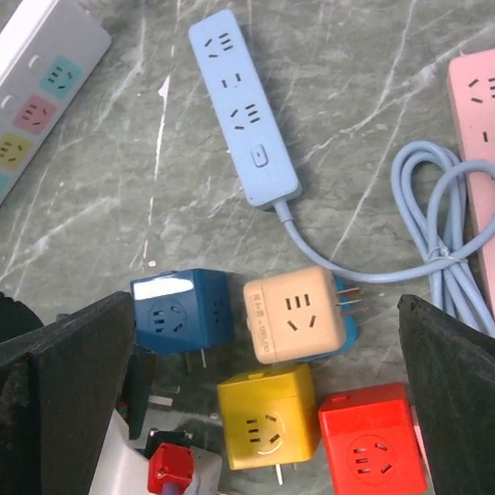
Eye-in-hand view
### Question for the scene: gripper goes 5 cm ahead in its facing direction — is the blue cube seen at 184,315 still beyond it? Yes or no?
yes

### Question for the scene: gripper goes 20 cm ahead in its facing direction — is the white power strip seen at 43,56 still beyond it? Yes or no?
yes

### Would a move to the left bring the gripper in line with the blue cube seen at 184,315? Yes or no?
yes

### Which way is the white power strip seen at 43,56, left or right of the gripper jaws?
left

